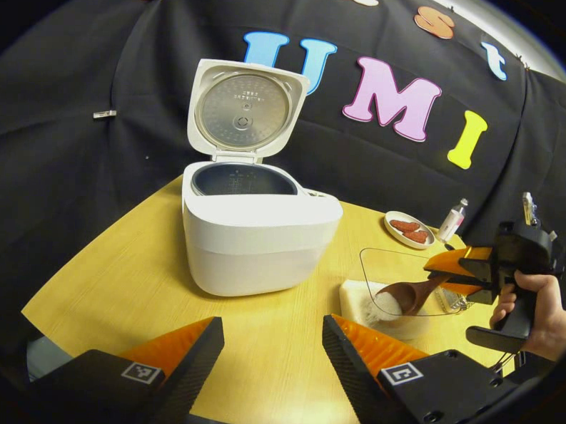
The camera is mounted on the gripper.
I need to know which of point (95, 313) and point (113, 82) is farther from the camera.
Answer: point (113, 82)
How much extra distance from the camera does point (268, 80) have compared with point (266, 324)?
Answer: around 7.0 cm
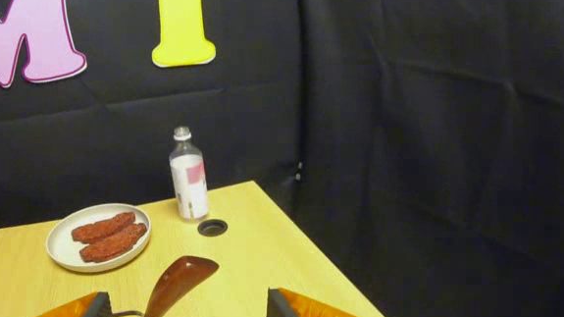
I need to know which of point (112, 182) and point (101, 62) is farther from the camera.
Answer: point (112, 182)
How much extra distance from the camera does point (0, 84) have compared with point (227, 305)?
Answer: around 9.4 cm
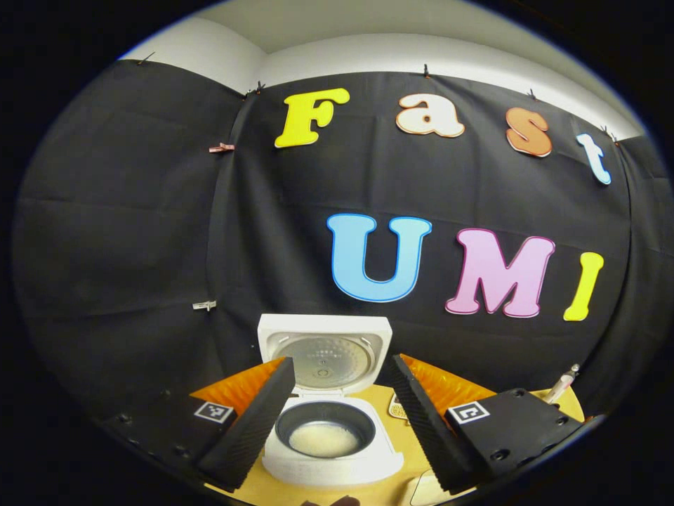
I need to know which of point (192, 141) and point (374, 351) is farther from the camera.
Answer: point (192, 141)
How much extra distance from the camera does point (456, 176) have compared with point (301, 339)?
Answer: around 23.1 cm
